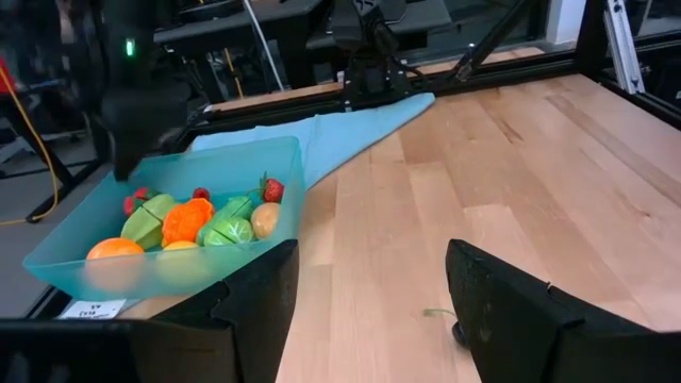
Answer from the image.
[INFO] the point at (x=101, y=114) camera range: 30.1 cm
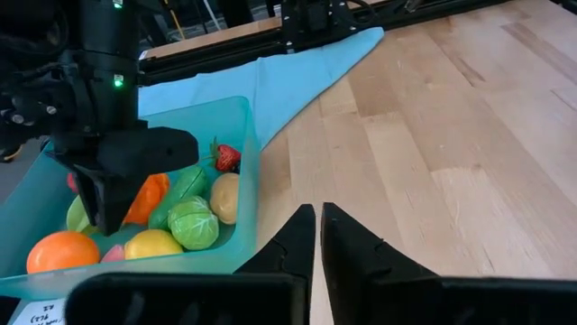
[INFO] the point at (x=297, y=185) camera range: 31.3 cm
